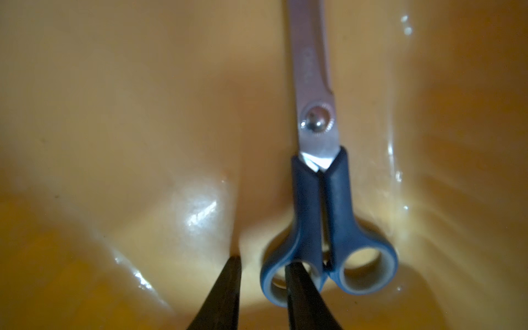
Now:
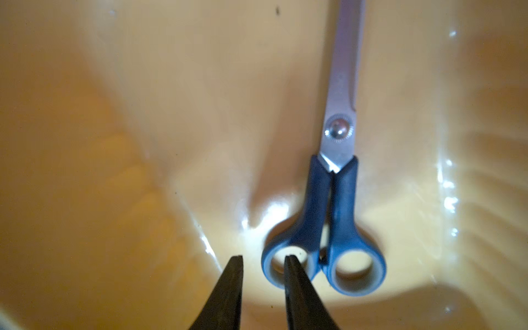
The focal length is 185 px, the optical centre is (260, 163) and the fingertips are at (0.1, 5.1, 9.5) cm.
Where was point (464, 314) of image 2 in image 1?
[415, 289]
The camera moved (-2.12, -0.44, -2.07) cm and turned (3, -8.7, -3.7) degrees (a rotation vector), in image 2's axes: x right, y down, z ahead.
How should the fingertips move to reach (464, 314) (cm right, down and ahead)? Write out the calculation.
Same point in image 1: (415, 289)
Lens distortion: small
Without the rotation = (415, 289) rotated by (-3, 8.7, 3.7) degrees = (468, 339)
Shift in y = 339 - 314 = 25 px
Pixels from centre = 339 - 163 = 176 px
Depth = (focal length × move down - pixels from centre × move ahead) / shift = (185 × (-0.44) - 176 × (-2.07)) / 25 = (-81.4 - (-364.32)) / 25 = 282.92 / 25 = 11.3 cm
Right of the camera ≈ 12.5 cm
Down from the camera ≈ 8.6 cm
Offset = (right, down, depth) - fingertips = (12.5, 8.6, 11.3) - (0.1, 5.1, 9.5) = (12.4, 3.5, 1.8) cm
Would the fingertips close on that exact spot? no
